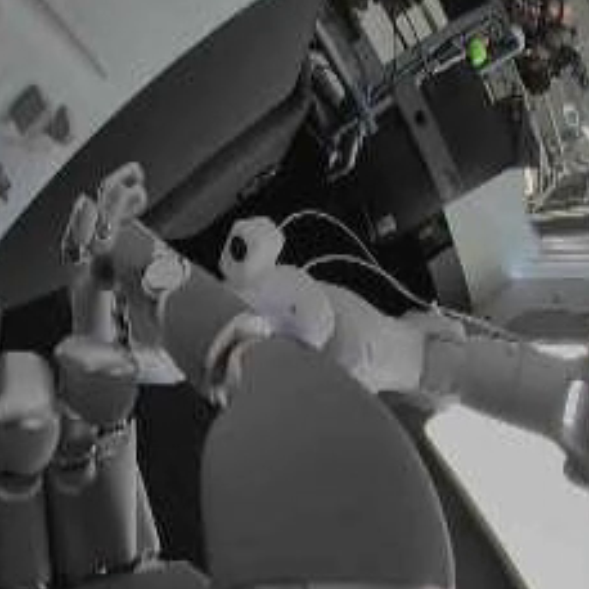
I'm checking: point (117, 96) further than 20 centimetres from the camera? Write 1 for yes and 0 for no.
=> 1
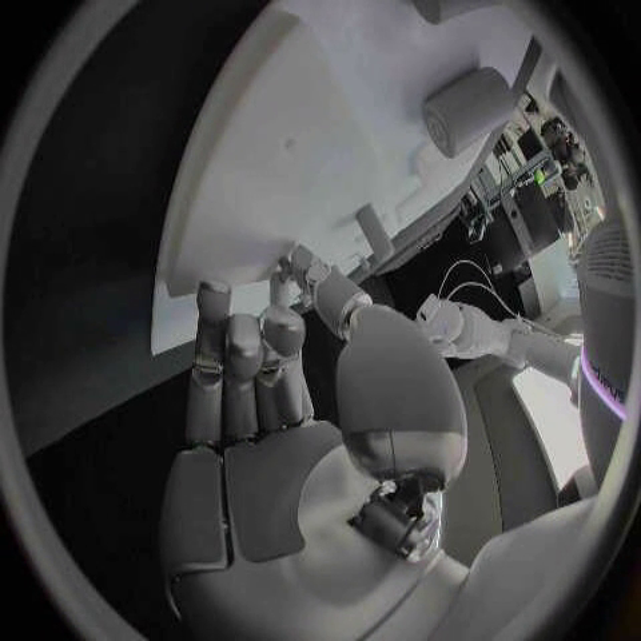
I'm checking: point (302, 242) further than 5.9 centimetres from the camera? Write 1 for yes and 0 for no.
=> 1
